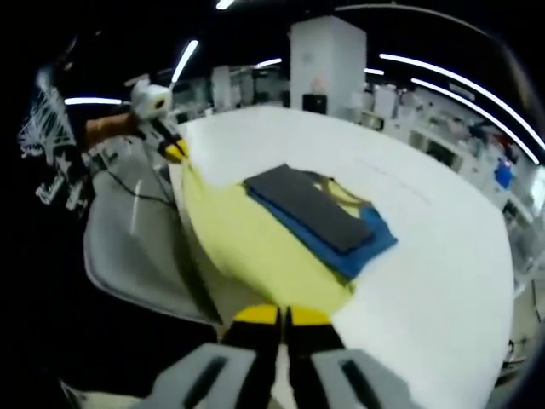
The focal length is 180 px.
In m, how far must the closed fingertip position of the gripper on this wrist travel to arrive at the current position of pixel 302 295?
0.106

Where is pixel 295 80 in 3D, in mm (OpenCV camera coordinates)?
(283, -2527, 2525)

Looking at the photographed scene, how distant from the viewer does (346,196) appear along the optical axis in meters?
0.378

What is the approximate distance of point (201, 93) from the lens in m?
3.412

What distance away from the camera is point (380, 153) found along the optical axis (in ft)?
1.870

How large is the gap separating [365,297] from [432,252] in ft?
0.602

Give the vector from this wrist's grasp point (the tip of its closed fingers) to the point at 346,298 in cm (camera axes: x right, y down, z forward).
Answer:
(8.0, 5.2, 9.0)

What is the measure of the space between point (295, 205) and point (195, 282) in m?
0.228

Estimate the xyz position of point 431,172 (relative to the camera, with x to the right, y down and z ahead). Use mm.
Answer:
(575, -181, 483)

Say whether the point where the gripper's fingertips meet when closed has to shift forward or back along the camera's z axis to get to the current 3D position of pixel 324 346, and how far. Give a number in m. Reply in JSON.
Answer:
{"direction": "back", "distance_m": 0.065}

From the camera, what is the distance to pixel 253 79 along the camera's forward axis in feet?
11.896

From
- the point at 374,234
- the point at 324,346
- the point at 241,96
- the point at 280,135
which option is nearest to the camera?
the point at 324,346

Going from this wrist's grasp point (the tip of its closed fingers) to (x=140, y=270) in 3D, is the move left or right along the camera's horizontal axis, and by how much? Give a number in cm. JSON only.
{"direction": "left", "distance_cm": 17.2}

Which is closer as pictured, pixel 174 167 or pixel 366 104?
pixel 174 167

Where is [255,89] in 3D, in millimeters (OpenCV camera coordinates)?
(-644, -3470, 3804)

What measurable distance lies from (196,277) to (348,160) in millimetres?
518

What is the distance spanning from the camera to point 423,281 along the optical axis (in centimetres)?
21.4

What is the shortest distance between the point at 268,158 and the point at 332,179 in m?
0.220

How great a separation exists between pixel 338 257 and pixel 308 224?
0.266ft

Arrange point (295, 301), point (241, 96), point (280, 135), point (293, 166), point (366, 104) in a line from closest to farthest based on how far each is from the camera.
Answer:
point (295, 301)
point (293, 166)
point (280, 135)
point (366, 104)
point (241, 96)

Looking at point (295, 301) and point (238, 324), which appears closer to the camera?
point (238, 324)

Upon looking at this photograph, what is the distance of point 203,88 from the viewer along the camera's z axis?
3371 millimetres

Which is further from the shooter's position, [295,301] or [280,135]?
[280,135]

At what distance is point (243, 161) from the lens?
0.532m

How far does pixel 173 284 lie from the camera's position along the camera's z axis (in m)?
0.194

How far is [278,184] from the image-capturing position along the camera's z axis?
0.410 meters

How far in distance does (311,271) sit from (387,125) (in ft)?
8.322
